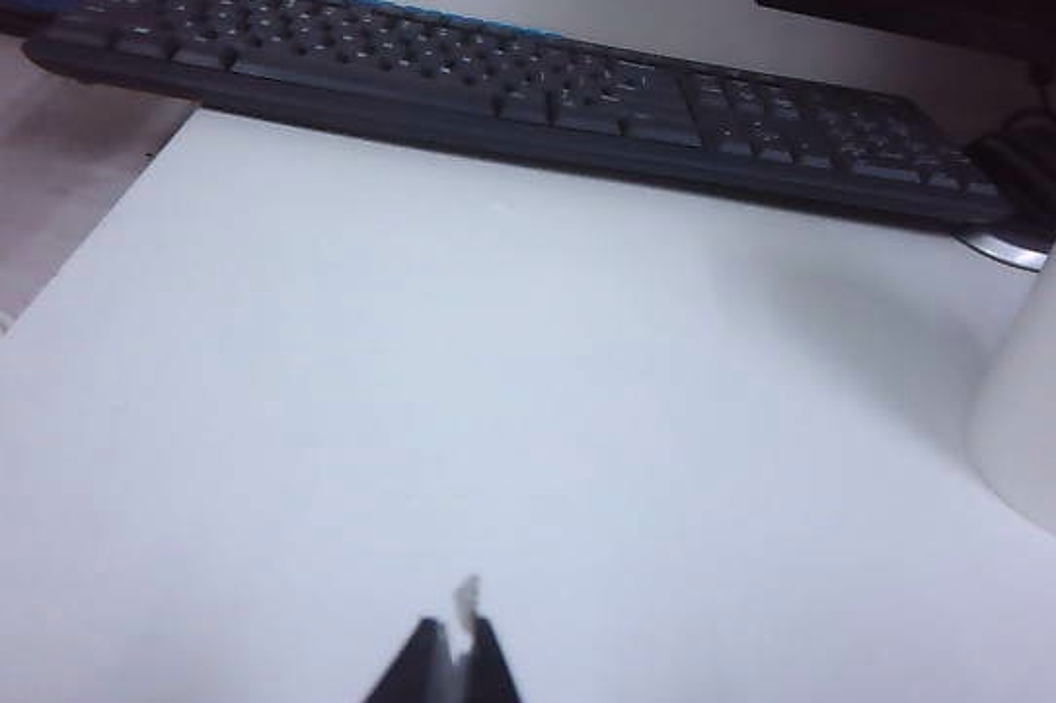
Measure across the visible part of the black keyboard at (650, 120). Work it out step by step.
Real size ≈ 41.8 cm
Opposite edges: (69, 12), (993, 184)
Size in pixels = sqrt((993 - 69)^2 + (184 - 12)^2) = 940 px
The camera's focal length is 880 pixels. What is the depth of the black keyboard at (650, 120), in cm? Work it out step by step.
Distance from the camera = focal length * real size / size in pixels = 880 * 41.8 / 940 = 39.1 cm
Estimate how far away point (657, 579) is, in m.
0.220
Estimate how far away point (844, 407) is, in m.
0.296
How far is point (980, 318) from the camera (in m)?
0.366
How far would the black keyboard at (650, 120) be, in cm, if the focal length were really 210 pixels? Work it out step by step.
Distance from the camera = focal length * real size / size in pixels = 210 * 41.8 / 940 = 9.3 cm
